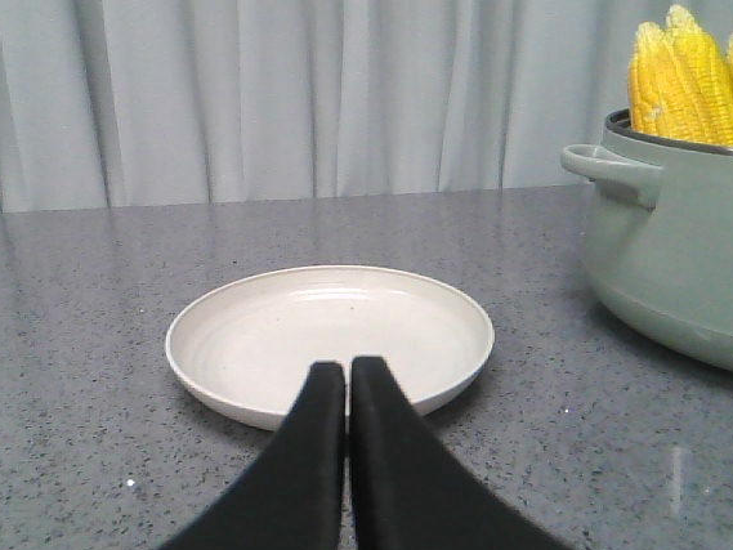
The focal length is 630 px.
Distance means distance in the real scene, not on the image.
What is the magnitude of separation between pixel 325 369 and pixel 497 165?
29.78 inches

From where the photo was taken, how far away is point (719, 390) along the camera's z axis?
1.246 ft

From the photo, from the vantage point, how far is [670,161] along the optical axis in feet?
1.191

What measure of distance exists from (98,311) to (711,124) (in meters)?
0.454

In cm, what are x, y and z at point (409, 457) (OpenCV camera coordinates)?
(0.5, 2.4, 8.4)

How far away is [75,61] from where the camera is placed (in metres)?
0.703

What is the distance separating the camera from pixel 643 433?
0.343 meters

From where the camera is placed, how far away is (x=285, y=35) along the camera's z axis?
72.6 centimetres

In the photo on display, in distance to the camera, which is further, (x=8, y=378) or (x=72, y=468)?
(x=8, y=378)

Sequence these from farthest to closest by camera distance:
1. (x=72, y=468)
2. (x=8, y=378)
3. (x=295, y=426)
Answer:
1. (x=8, y=378)
2. (x=72, y=468)
3. (x=295, y=426)

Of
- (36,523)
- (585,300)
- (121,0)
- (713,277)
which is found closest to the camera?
(36,523)

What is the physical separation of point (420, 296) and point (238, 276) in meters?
0.177

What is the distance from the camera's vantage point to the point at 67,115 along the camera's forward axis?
721 millimetres

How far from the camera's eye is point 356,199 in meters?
0.796

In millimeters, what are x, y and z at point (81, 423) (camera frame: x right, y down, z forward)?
(-156, 81, 352)

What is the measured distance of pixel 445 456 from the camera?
0.280ft

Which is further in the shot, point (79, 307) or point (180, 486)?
point (79, 307)

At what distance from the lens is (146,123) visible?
2.411ft

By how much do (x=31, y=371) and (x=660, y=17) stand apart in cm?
78.2

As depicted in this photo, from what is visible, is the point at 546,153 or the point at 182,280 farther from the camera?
the point at 546,153

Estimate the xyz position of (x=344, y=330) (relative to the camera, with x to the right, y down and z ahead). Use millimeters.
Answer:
(-15, 38, 438)

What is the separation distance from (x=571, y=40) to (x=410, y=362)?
54.8cm

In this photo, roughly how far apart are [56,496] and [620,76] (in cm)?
78.1
